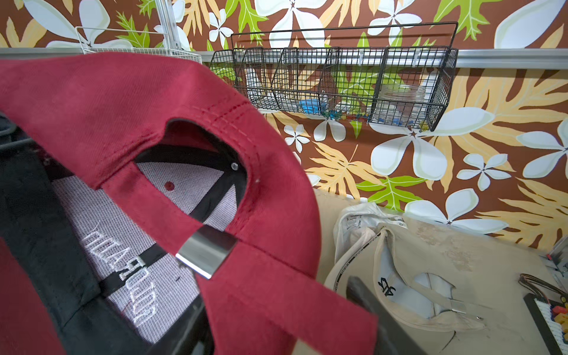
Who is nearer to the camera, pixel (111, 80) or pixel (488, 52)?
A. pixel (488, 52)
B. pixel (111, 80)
B
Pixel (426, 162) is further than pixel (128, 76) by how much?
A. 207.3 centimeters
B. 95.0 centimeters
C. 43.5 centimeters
C
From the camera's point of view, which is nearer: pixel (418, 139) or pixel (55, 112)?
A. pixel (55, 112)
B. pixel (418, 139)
A
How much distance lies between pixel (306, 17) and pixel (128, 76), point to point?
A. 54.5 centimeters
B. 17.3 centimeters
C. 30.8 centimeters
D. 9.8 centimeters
A
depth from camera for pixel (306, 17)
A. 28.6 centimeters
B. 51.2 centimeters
B
